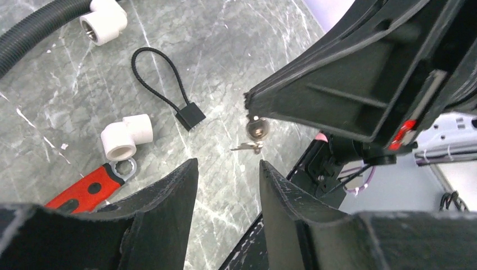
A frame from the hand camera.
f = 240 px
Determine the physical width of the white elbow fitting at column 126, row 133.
2.2 inches
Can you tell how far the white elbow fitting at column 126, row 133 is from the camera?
11.3 inches
